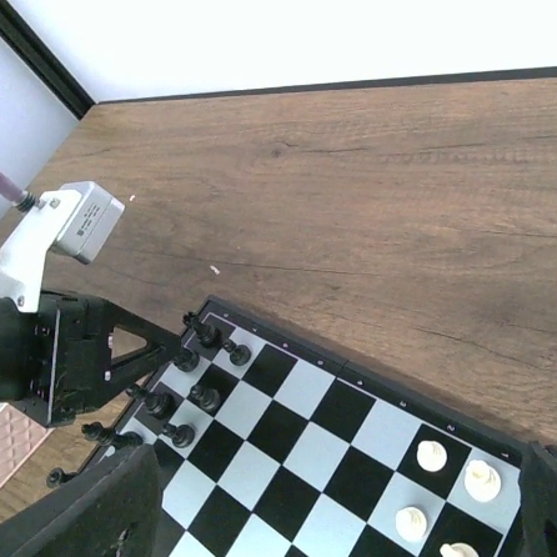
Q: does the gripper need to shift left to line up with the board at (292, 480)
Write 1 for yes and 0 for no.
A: 1
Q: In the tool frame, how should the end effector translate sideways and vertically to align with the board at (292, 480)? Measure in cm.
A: 2.6 left, 15.0 down
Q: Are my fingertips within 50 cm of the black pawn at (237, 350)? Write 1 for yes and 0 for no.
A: 1
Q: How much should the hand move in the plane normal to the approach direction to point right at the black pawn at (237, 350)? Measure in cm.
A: 7.1 left, 10.8 down
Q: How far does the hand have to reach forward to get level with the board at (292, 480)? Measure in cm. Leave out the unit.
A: 14.6
